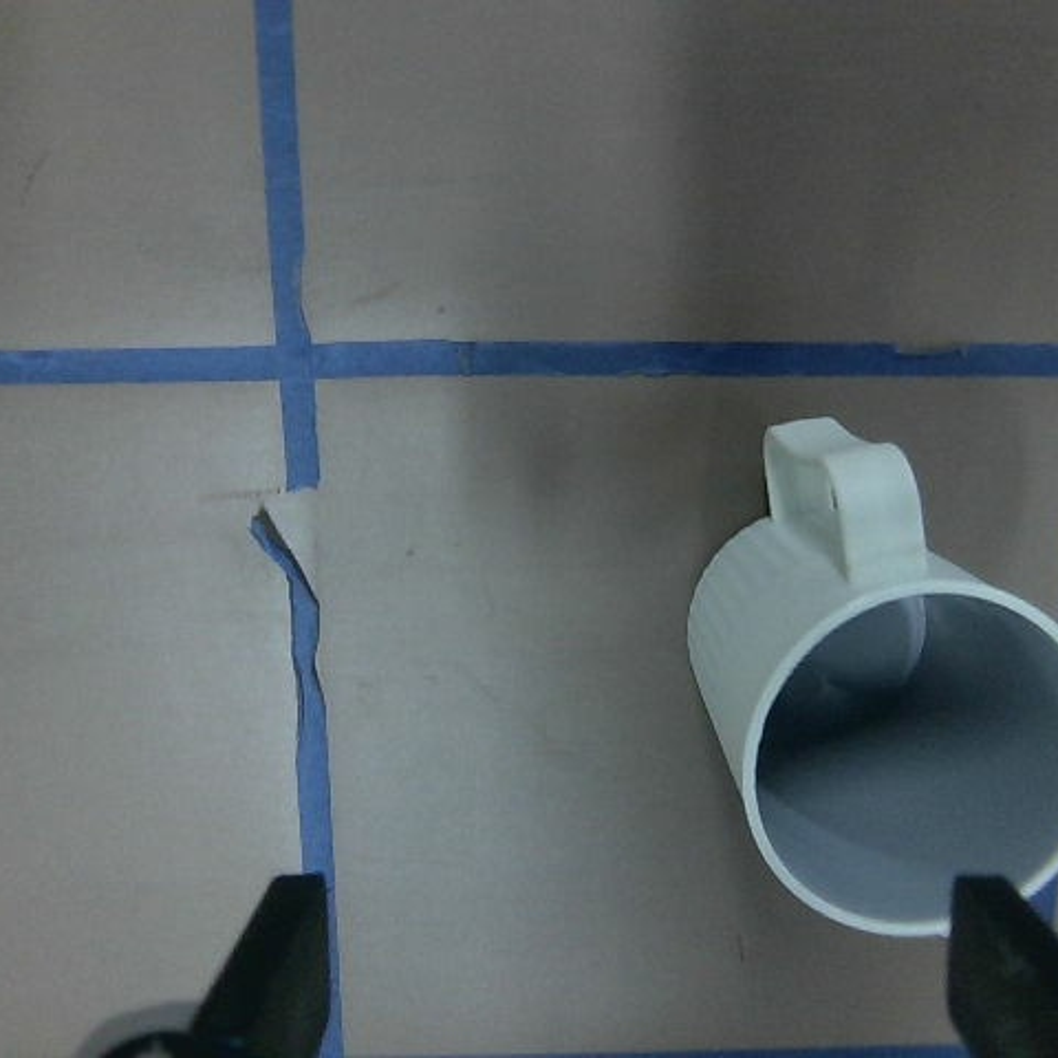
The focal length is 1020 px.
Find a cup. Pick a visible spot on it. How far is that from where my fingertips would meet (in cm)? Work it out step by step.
Where the fingertips would meet: at (631, 899), depth ≈ 16.0 cm
Cup: at (911, 721), depth ≈ 30.5 cm
Forward = object depth - fingertip depth = 30.5 - 16.0 = 14.5 cm
Right of the fingertips ≈ 9.5 cm
Down from the fingertips ≈ -0.1 cm
Total distance = √(forward² + right² + down²) = √(14.5² + 9.5² + (-0.1)²) = 17.3 cm
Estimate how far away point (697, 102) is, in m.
0.283
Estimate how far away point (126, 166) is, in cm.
28.1
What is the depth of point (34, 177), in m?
0.281
